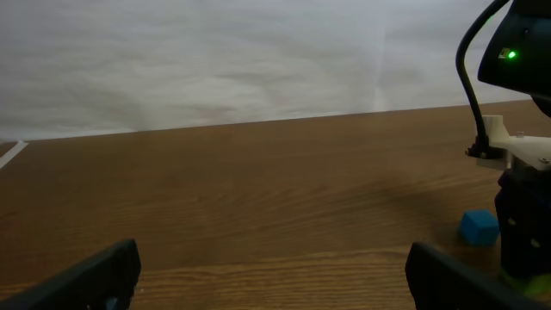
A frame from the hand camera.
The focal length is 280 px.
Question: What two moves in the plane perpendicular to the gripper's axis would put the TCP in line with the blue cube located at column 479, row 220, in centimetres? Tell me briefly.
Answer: Move the gripper 21.7 cm right and 12.3 cm down.

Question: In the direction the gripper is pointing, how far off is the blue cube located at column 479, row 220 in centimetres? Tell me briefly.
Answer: Roughly 18.1 cm.

